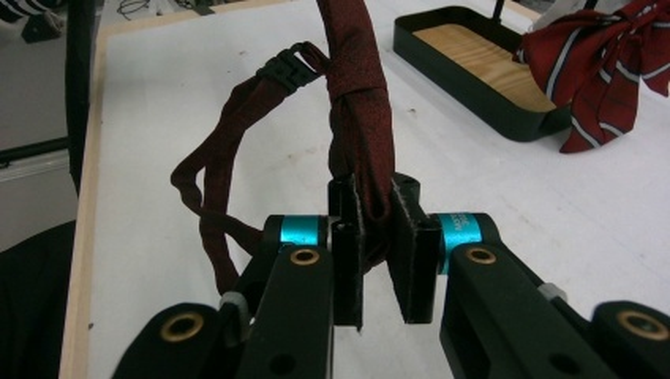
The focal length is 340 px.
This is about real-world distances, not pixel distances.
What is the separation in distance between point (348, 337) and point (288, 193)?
0.350 ft

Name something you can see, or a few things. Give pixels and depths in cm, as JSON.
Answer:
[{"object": "cloth", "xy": [359, 103], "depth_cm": 9.9}, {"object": "black clasp", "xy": [288, 59], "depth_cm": 11.2}]

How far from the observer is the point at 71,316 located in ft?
0.613

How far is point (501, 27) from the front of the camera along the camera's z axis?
1.172 ft

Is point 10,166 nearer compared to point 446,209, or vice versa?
point 446,209

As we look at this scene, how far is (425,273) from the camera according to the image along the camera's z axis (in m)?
0.081

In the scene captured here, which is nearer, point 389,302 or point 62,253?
point 389,302

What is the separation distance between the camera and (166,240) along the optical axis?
21.8cm

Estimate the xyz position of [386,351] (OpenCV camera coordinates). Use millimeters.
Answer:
(25, 81, 171)

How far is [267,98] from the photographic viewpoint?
12.1 cm

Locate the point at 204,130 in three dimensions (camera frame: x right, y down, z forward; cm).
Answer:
(-11.2, -5.0, 29.3)

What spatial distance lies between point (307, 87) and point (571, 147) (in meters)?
0.231

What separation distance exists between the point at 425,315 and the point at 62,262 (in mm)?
389

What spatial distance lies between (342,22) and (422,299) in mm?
78

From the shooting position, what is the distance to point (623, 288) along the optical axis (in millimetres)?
190

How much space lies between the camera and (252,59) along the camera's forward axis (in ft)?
1.238

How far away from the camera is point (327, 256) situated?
6.8 cm

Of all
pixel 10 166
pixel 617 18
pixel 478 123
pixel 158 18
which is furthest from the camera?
pixel 10 166
